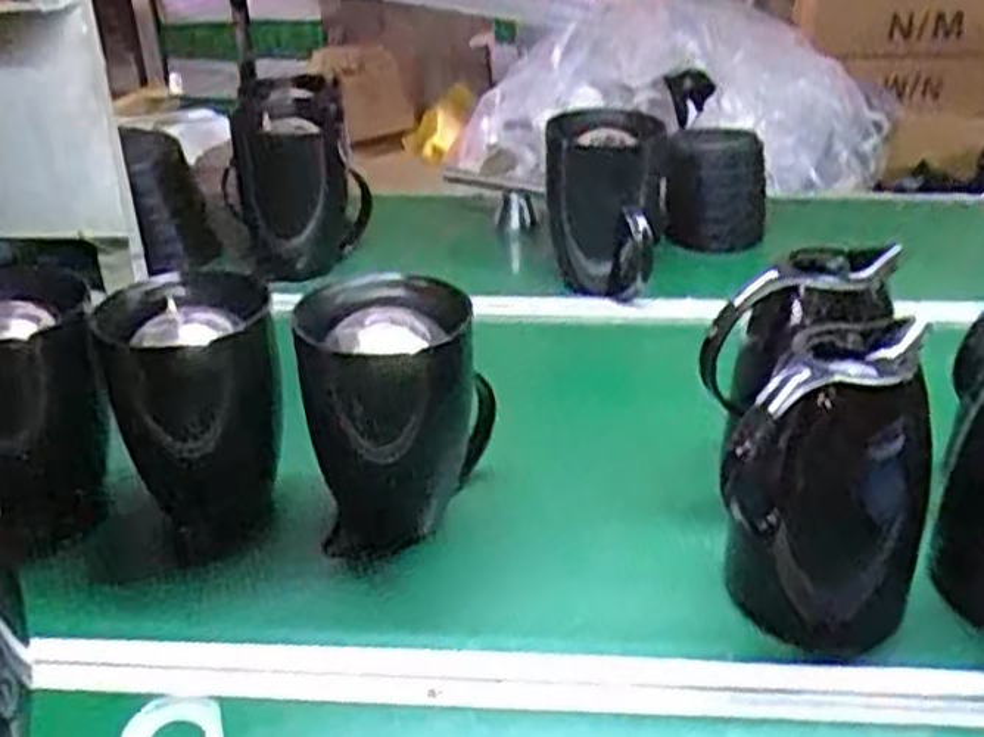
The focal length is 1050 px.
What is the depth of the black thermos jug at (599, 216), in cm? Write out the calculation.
Opposite edges: (609, 108), (609, 298)
Physical size: about 20.8 cm
Size in the image = 298 - 108 = 190 px
Depth = focal length * physical size / size in the image = 1050 * 20.8 / 190 = 114.9 cm
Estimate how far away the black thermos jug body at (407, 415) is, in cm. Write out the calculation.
Opposite edges: (392, 273), (392, 554)
Physical size: about 21.7 cm
Size in the image = 554 - 273 = 281 px
Depth = focal length * physical size / size in the image = 1050 * 21.7 / 281 = 81.1 cm
